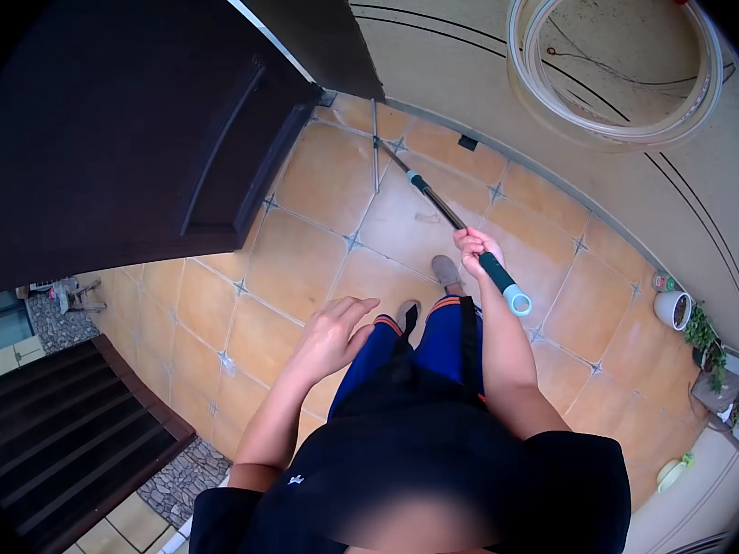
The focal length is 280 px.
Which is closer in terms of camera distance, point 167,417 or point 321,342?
point 321,342

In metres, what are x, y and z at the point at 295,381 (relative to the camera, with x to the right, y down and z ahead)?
(-0.096, 0.134, 0.340)

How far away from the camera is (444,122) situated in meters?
1.13

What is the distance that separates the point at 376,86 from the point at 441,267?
85.4 centimetres

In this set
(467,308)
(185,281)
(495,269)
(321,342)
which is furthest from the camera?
(185,281)

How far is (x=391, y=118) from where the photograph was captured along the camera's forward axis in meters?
1.21

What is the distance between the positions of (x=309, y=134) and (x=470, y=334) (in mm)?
1249

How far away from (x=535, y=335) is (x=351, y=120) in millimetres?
1376

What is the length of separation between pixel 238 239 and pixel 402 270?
0.84 meters

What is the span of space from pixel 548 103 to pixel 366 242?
3.262 feet

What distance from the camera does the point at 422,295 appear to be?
127.6 cm

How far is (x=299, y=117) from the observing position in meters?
1.20

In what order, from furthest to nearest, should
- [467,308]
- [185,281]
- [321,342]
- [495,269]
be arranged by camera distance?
1. [185,281]
2. [467,308]
3. [495,269]
4. [321,342]

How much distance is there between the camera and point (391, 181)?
4.103 ft

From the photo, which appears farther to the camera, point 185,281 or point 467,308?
point 185,281

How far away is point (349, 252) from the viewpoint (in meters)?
1.33

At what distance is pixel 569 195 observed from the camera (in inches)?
41.90

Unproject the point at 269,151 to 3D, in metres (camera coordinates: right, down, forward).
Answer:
(-0.464, -0.591, 1.169)

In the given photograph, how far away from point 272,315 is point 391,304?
0.60 m

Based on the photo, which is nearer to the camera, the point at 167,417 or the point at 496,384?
the point at 496,384

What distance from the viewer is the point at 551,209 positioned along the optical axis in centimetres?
108.1

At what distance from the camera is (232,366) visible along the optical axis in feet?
4.97

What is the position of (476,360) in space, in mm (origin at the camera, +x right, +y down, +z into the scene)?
(180, 140, 439)
